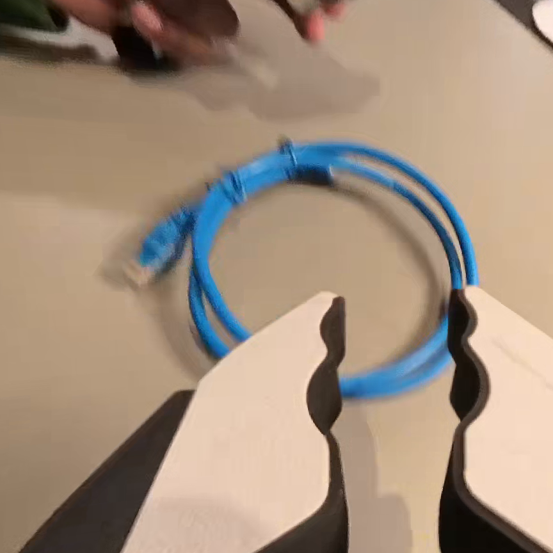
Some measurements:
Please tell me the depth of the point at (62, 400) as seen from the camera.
roughly 222 millimeters

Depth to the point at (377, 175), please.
roughly 276 millimeters

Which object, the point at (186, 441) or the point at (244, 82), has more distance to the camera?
the point at (244, 82)

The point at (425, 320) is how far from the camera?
roughly 246 millimeters

